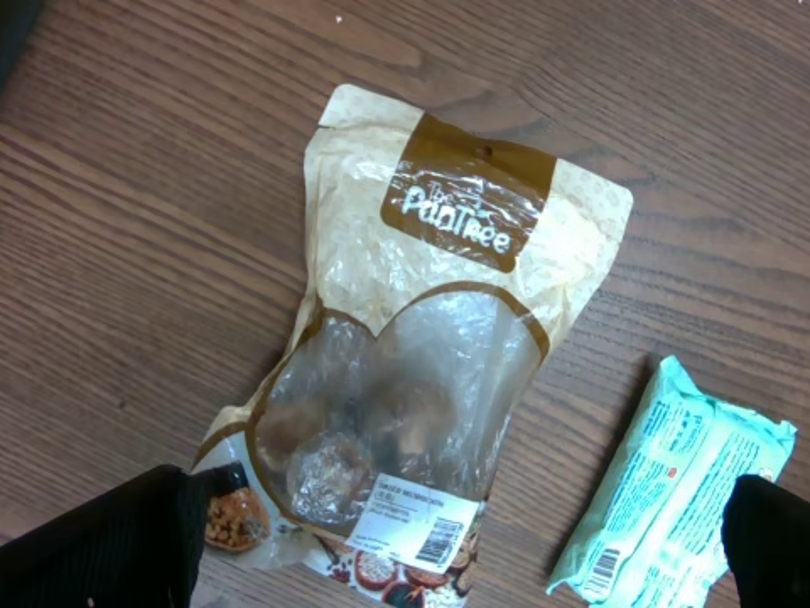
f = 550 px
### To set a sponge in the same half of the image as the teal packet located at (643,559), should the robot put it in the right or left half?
right

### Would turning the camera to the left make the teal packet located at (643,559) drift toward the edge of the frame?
yes

